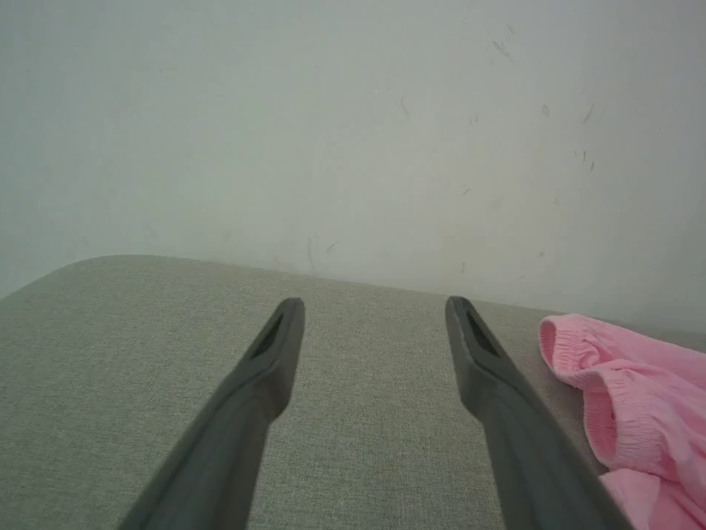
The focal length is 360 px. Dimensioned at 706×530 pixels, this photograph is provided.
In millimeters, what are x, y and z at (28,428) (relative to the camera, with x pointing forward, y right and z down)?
(248, -210, 106)

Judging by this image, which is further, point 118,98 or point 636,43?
point 118,98

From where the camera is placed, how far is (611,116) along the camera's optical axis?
47.8 centimetres

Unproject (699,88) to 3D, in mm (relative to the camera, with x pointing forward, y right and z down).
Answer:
(445, 489, -250)

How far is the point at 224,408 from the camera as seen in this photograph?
0.240 ft

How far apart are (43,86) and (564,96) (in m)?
0.77

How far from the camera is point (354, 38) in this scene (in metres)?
0.48

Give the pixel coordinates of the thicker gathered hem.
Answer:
(570, 350)

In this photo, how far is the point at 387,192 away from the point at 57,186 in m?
0.55

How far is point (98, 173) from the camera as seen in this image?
0.61m

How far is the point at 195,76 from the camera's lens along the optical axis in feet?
1.74

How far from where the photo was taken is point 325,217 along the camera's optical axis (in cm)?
60.1

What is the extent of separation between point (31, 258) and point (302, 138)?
1.851ft

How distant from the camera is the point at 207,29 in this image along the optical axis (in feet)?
1.64

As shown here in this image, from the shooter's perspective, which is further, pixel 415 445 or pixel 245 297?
pixel 245 297

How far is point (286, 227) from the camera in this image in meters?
0.62

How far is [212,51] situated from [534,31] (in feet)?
1.45

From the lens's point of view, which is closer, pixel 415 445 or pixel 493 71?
pixel 415 445
